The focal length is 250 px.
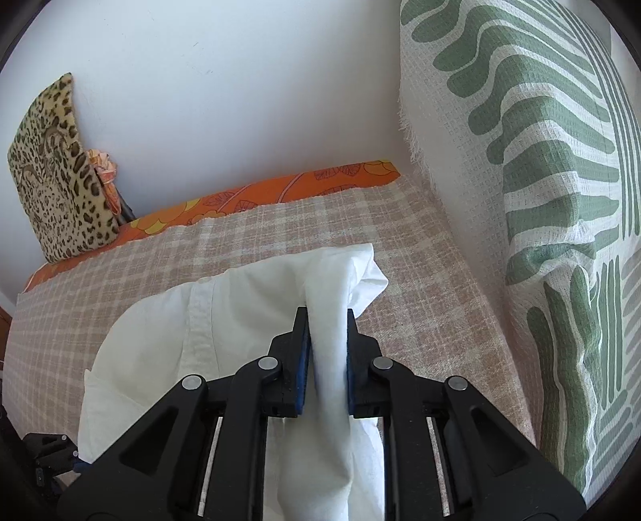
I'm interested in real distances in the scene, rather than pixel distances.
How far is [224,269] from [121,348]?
140mm

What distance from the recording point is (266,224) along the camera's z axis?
28.6 centimetres

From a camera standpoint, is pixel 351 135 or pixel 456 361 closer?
pixel 456 361

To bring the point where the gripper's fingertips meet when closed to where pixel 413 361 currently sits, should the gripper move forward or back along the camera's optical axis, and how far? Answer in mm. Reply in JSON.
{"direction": "forward", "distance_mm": 42}

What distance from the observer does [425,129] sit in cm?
26.7

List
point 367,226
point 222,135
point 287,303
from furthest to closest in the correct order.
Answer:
point 222,135
point 367,226
point 287,303

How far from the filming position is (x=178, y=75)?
251 millimetres

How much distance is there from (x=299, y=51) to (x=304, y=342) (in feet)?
1.205

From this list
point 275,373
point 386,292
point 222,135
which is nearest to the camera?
point 275,373

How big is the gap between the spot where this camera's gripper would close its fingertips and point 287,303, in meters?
0.024

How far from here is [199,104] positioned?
0.964 feet

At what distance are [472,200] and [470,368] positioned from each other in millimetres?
182

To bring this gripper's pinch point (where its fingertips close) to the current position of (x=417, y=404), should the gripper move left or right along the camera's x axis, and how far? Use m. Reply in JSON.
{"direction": "right", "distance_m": 0.026}

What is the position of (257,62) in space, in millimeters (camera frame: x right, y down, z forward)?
(-94, -278, 265)

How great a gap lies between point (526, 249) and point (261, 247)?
26.6 centimetres

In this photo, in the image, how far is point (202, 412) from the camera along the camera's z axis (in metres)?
0.058

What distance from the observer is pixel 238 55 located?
0.251 m

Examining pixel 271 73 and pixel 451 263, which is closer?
pixel 451 263

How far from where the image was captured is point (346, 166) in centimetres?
34.8

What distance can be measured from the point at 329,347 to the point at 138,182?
47.9 cm

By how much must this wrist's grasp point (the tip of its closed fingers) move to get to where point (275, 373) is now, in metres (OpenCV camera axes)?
(-0.016, 0.002, -0.057)

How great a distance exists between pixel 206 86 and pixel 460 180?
376 mm

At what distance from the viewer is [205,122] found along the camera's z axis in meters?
0.316

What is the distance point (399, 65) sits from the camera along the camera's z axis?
0.918ft

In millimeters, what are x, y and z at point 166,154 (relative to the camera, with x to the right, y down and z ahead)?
(-268, -175, 338)

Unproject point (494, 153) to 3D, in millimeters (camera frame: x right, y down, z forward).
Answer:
(195, -115, 210)
